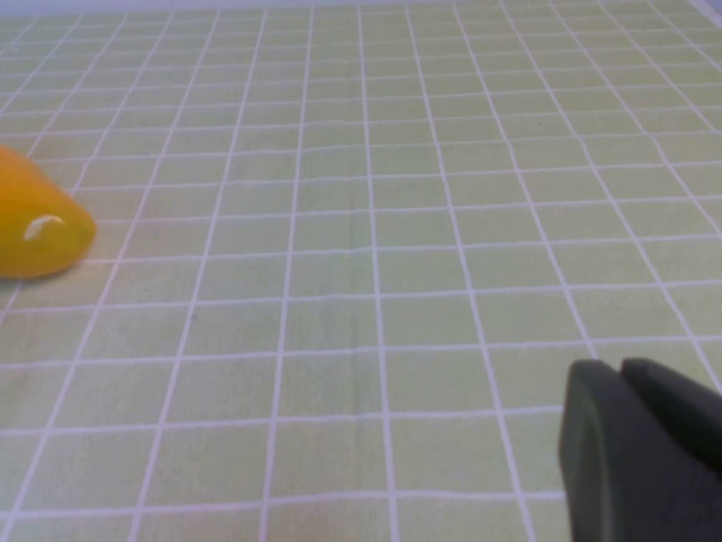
Seen from the camera, pixel (x=108, y=459) lies at a depth of three hundred millimetres.
From the lens, pixel (x=385, y=320) is about three hundred sixty-seven millimetres away.
Comparing pixel (x=441, y=448) and pixel (x=144, y=105), the smaller distance from the camera belongs to pixel (x=441, y=448).
In this image, the depth of pixel (x=258, y=515) is roughly two hundred seventy-eight millimetres.
Looking through the camera, pixel (x=56, y=176) is about four hundred eighty-five millimetres away.
The distance from the camera to pixel (x=553, y=224) is four hundred thirty-seven millimetres.
